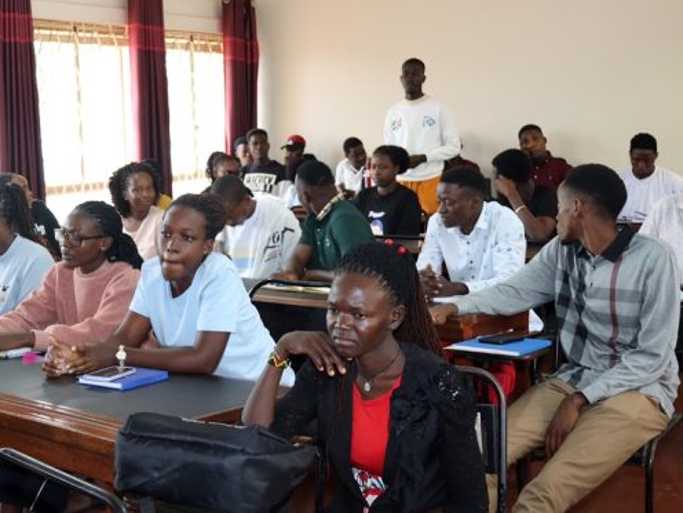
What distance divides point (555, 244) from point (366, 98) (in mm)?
6784

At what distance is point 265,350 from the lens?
2866mm

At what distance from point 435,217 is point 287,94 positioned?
6395 mm

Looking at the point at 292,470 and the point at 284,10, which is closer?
the point at 292,470

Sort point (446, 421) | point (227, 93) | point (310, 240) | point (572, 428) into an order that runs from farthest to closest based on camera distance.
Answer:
point (227, 93), point (310, 240), point (572, 428), point (446, 421)

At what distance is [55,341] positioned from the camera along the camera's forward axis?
113 inches

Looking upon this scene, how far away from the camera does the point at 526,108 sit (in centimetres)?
912

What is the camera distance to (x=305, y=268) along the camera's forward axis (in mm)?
5009

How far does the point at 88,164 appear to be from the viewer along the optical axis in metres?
8.63

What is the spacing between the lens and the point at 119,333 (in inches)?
118

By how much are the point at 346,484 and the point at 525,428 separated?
39.3 inches

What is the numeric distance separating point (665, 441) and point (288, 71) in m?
7.02

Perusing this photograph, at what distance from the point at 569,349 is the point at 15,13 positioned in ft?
19.3

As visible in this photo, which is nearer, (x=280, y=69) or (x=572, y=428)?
(x=572, y=428)

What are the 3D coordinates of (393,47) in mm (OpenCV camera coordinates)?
(525, -2147, 9793)

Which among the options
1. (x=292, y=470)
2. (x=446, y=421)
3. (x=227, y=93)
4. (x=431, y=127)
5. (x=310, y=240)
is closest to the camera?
(x=292, y=470)

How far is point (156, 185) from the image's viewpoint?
18.0 feet

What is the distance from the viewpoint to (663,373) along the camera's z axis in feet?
10.2

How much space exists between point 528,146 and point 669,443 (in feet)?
14.4

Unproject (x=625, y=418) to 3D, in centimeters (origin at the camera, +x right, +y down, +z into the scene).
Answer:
(83, 47, 298)

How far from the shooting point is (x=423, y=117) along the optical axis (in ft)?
25.4

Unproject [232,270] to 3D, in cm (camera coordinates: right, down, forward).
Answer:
(-33, 4, 287)

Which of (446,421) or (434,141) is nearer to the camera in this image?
(446,421)
